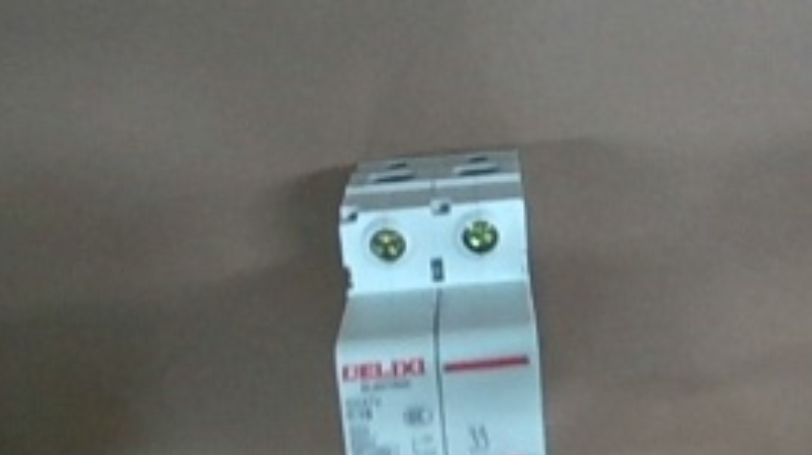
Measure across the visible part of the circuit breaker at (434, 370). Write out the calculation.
Real size: about 3.5 cm
Edge pixels: (338, 379), (541, 361)
Apparent size = sqrt((541 - 338)^2 + (379 - 361)^2) = 204 px
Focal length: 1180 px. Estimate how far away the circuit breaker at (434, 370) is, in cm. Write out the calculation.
Distance from the camera = focal length * real size / apparent size = 1180 * 3.5 / 204 = 20.2 cm
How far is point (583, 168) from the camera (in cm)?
26.5
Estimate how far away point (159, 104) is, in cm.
25.7
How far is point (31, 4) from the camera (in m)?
0.251
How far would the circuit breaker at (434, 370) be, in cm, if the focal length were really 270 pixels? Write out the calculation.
Distance from the camera = focal length * real size / apparent size = 270 * 3.5 / 204 = 4.6 cm
